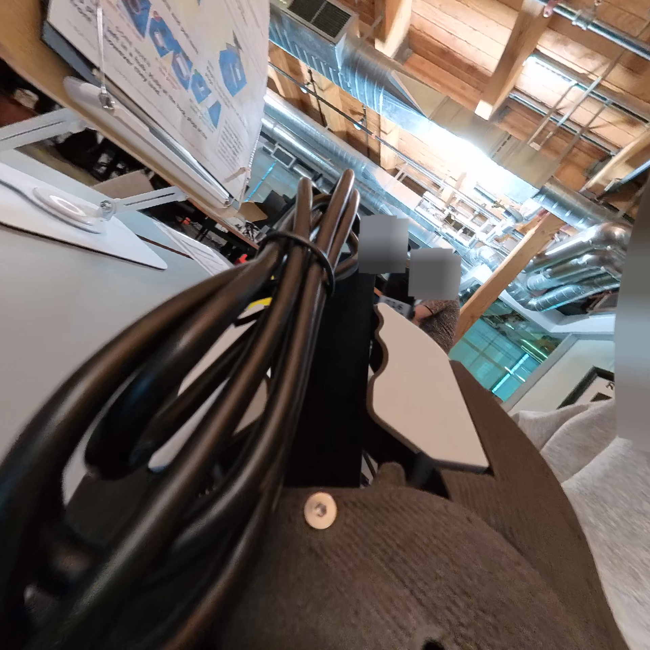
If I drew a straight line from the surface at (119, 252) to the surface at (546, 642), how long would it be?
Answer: roughly 17.9 inches
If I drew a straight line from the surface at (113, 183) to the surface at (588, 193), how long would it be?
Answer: roughly 162.5 inches
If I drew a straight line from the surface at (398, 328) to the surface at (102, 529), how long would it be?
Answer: roughly 3.9 inches
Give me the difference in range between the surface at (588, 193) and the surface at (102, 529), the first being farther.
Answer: roughly 97.4 inches
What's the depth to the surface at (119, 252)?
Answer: roughly 13.9 inches
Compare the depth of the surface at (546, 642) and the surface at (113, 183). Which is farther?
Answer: the surface at (113, 183)
